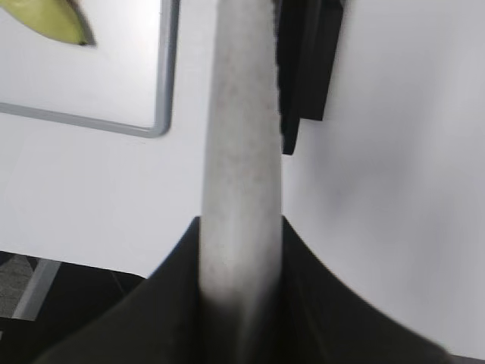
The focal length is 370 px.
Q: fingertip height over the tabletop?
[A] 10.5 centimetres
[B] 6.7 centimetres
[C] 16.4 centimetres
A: [C] 16.4 centimetres
